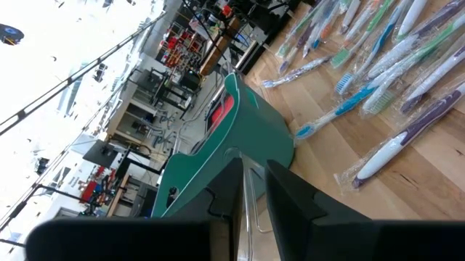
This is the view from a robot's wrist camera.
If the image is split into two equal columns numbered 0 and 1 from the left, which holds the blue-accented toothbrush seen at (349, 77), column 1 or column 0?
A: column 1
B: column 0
A

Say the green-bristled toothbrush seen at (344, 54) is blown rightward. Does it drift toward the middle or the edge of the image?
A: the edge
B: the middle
A

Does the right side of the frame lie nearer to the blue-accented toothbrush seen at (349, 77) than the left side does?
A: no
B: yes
B

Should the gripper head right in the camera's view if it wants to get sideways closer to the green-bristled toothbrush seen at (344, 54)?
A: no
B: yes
B

